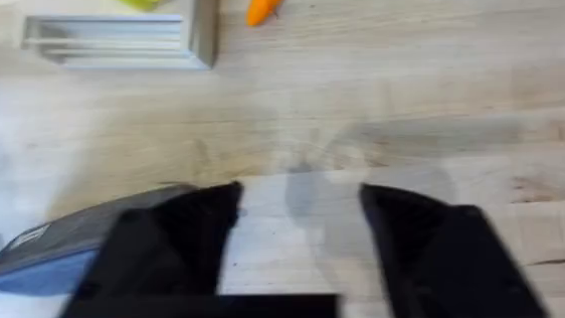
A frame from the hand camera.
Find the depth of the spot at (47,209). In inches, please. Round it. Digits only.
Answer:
17
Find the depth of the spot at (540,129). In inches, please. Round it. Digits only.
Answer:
14
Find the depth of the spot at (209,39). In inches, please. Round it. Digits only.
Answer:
16
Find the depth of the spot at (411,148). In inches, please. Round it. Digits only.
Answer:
15
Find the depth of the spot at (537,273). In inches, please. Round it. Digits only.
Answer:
14
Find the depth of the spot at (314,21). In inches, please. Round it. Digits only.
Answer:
16
